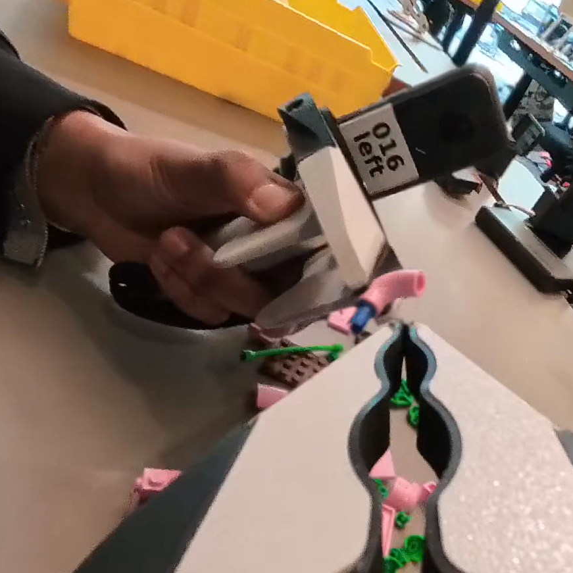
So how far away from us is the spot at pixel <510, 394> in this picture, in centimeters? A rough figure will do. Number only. 9
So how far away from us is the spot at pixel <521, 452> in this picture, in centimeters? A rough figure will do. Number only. 8
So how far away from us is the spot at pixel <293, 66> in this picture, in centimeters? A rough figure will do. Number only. 56
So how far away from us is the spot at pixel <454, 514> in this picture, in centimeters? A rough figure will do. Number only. 7
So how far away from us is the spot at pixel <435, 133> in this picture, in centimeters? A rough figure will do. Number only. 27
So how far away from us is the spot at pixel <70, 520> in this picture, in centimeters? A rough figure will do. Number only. 21
